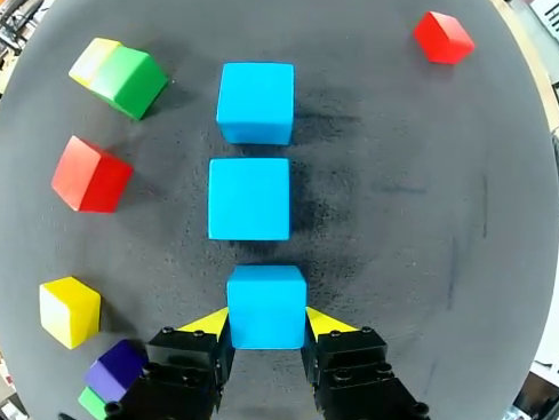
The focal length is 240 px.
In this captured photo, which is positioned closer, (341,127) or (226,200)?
(226,200)

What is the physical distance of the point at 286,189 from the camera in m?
0.087

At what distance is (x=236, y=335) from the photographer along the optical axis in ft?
0.269

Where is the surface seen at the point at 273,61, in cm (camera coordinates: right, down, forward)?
(-0.3, -8.6, 12.1)

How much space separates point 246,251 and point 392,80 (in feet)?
0.435

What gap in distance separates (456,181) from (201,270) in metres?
0.157

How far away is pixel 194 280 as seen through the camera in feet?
0.372

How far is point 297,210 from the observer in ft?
0.383

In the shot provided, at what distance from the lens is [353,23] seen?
124 mm

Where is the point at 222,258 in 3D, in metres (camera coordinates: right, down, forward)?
(-0.028, 0.023, 0.114)

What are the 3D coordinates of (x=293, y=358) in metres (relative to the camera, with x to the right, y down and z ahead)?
(0.008, 0.080, 0.113)

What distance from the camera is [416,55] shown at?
12.5 centimetres

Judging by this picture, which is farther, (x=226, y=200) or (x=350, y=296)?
(x=350, y=296)

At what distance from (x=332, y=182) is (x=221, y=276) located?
7.2 centimetres

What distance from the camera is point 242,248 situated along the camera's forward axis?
4.53 inches

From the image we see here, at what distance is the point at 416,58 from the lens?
0.124 m

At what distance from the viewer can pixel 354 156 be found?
119 mm

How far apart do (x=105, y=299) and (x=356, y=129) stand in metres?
0.175

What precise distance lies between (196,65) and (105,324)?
169mm

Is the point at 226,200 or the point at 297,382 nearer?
the point at 226,200

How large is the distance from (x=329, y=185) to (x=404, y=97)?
0.077 m
